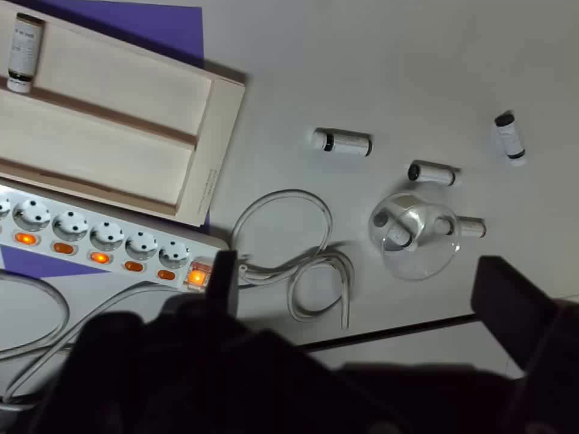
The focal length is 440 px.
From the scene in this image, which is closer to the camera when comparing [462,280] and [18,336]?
[18,336]

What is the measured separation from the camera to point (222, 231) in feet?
2.022

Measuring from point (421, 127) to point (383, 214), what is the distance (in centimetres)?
13.6

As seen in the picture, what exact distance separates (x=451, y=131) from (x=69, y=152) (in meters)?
0.519

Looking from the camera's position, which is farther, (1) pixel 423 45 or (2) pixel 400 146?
(2) pixel 400 146

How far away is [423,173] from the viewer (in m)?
0.650

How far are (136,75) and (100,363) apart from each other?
0.481 m

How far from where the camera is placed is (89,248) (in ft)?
1.787

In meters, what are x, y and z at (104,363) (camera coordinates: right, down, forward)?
(-0.039, 0.031, 0.092)

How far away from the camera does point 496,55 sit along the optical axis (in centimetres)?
62.9

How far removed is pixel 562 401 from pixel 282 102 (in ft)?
1.731

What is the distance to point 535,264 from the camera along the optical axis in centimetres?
80.4

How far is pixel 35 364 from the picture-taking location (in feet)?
1.995

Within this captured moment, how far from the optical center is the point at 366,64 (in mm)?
583

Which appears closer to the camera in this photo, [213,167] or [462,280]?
[213,167]

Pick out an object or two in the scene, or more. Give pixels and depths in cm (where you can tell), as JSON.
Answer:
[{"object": "wooden tray", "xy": [218, 153], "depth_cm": 56.4}, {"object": "white power strip", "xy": [87, 229], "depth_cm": 54.4}, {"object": "clear cup", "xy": [418, 264]}]

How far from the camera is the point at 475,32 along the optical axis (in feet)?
1.991

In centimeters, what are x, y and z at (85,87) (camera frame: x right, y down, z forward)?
(-23.3, -14.8, 49.9)
